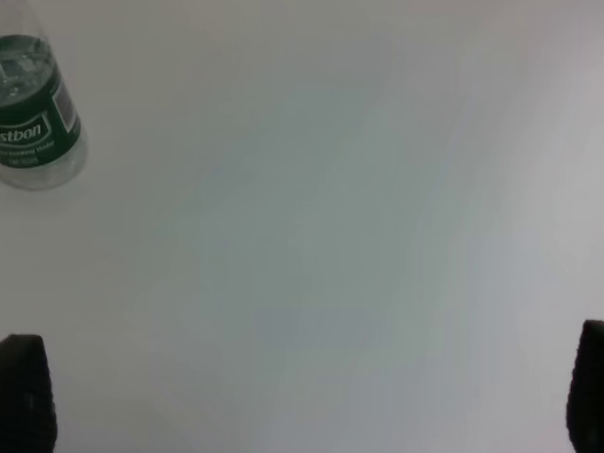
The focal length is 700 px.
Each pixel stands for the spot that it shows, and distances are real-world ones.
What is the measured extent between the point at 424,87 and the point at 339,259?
0.16m

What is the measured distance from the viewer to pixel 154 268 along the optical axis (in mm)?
398

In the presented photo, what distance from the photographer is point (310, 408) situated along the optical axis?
353 mm

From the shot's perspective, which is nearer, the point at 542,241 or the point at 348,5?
the point at 542,241

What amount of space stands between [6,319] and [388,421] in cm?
20.7

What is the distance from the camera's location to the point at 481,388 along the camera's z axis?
1.195ft

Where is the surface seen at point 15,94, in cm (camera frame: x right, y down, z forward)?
(-14.5, -6.7, 35.5)

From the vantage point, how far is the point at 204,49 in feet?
1.68

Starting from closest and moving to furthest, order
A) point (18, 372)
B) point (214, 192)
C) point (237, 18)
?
point (18, 372) < point (214, 192) < point (237, 18)

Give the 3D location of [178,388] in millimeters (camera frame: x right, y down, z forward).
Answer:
(-63, 82, 356)

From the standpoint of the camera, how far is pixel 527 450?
34.6cm

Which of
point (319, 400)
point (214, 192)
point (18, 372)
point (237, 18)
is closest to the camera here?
point (18, 372)

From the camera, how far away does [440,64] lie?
1.687 feet

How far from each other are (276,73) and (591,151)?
0.22 metres

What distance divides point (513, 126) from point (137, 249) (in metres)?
0.26

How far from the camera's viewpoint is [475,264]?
0.41 meters

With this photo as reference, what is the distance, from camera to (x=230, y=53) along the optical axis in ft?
1.68

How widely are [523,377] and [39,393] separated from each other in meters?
0.30

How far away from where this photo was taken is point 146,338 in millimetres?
371

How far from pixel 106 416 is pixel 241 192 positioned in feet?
0.51

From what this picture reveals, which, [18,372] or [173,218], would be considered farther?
[173,218]

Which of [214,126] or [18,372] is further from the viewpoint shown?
[214,126]

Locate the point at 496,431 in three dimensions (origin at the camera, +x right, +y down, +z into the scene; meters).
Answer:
(0.096, 0.102, 0.351)
